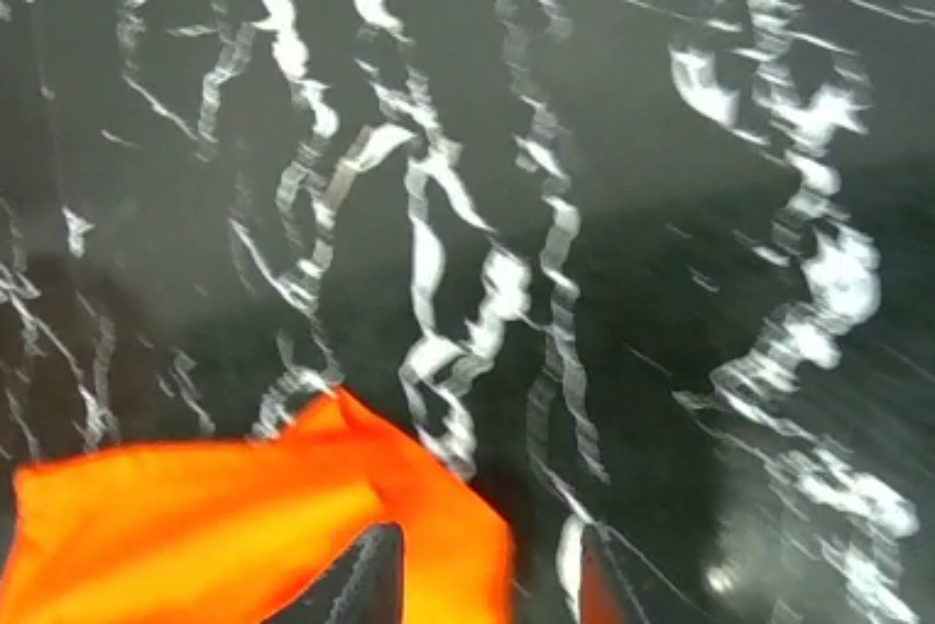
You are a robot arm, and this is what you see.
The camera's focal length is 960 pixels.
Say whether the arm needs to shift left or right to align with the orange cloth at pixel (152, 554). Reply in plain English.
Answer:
To line up with the orange cloth at pixel (152, 554), the gripper must shift left.
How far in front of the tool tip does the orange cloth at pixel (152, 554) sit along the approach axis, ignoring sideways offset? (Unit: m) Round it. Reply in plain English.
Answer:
Depth-wise, along the approach, the orange cloth at pixel (152, 554) lies in front of the fingers by 0.09 meters.
